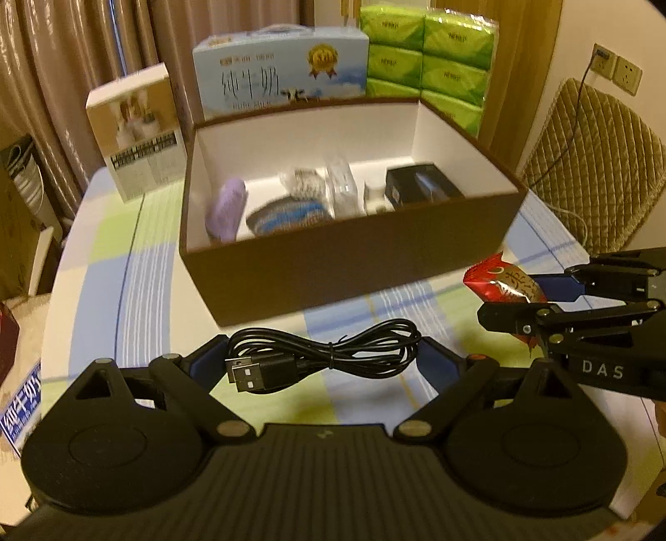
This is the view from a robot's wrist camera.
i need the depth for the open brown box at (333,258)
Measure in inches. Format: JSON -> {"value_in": 10.5}
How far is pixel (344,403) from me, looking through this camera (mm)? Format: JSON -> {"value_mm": 262}
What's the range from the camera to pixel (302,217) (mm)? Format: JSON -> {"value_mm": 368}
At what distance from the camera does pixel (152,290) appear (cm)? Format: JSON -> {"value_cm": 33.4}
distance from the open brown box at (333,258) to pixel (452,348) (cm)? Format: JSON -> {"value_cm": 15.8}
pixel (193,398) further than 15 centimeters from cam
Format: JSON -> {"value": false}
